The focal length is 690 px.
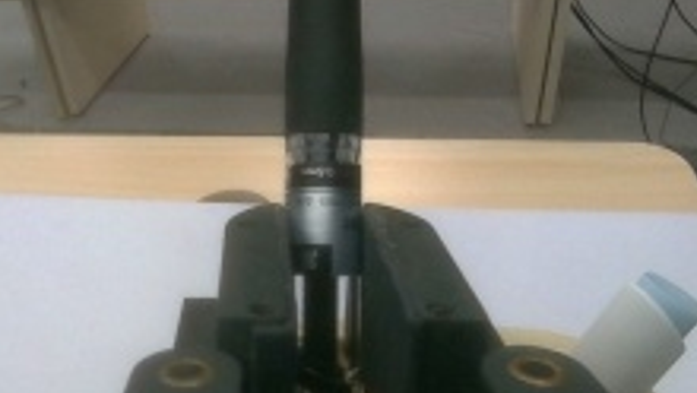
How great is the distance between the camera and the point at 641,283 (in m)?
0.12

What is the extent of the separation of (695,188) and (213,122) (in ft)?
4.83

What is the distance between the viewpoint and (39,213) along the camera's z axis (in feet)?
1.16

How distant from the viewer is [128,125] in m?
1.76

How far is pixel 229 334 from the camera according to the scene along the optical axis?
7.2 centimetres

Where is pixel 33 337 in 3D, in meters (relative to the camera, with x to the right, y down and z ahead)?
(-0.137, 0.061, 0.283)

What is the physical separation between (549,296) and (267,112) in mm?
1540

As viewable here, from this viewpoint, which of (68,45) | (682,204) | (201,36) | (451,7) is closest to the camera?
(682,204)

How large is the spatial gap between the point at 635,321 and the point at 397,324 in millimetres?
58

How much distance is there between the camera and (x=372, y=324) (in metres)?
0.09

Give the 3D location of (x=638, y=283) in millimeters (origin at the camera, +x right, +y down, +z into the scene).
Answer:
(46, 14, 118)

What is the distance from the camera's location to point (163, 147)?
43.6 cm

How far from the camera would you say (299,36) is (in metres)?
0.09

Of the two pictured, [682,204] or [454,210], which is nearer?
[454,210]

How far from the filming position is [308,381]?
8.8cm

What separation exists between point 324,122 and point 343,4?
1.6 centimetres

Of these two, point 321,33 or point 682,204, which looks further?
point 682,204
